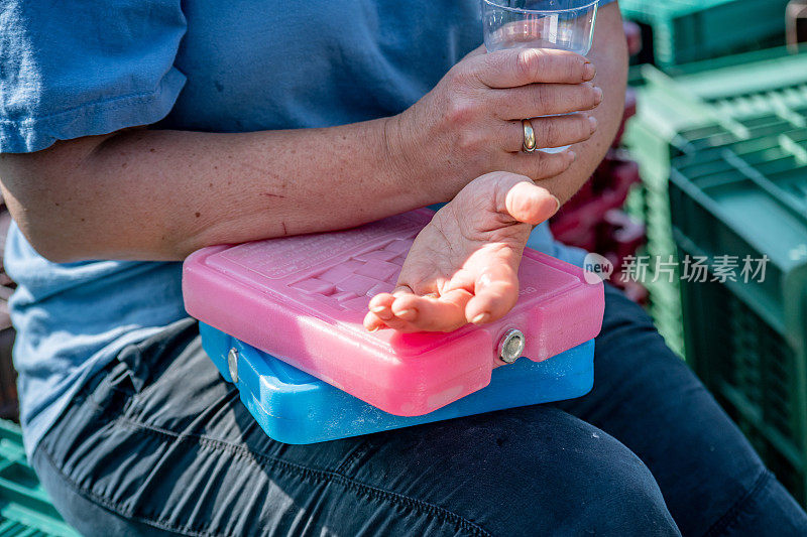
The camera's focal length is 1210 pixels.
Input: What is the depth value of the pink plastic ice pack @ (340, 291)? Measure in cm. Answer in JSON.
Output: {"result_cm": 75.1}
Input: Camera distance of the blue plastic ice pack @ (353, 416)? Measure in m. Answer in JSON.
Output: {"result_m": 0.715}
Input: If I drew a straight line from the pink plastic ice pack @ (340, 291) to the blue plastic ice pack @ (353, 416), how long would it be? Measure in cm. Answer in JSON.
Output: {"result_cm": 8.2}
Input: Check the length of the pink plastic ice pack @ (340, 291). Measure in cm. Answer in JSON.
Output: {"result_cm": 24.9}
